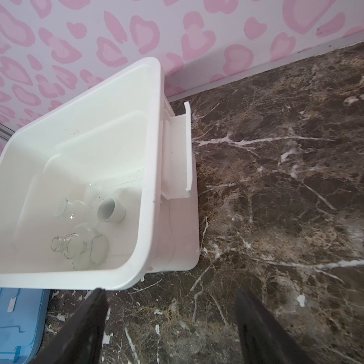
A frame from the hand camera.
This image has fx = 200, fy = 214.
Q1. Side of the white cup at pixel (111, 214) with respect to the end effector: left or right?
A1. Left

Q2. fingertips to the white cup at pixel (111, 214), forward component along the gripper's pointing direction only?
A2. 24.7 cm

